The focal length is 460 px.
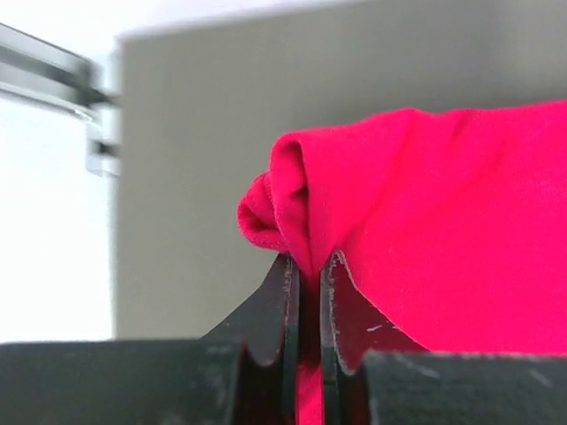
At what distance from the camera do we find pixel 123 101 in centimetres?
23.8

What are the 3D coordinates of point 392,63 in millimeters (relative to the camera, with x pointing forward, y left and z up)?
(186, -46, 62)

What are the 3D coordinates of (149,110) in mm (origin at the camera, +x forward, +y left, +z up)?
(232, 67, 52)

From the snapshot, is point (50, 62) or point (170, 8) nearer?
point (170, 8)

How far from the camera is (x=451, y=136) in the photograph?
156 mm

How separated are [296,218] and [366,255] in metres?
0.036

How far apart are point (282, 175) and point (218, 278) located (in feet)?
0.324

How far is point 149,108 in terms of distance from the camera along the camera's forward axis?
0.232m

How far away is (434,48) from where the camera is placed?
180 millimetres

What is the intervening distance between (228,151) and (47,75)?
0.404 ft

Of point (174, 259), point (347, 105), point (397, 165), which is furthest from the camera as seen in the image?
point (174, 259)

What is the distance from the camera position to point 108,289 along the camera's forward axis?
244 mm

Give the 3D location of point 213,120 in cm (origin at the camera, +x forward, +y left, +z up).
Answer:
(21.8, 3.3, 4.4)

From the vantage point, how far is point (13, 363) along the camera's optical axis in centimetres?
3.5

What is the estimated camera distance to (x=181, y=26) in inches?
8.86

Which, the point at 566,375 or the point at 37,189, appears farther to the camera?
the point at 37,189

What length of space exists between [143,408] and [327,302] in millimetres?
70

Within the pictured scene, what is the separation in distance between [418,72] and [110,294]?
0.186 m

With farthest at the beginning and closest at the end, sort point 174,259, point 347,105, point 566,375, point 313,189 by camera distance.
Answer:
point 174,259 > point 347,105 > point 313,189 > point 566,375

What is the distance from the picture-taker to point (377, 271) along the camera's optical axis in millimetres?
155

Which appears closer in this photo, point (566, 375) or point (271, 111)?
point (566, 375)

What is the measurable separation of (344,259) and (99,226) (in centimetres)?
16.7

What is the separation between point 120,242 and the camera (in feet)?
0.776
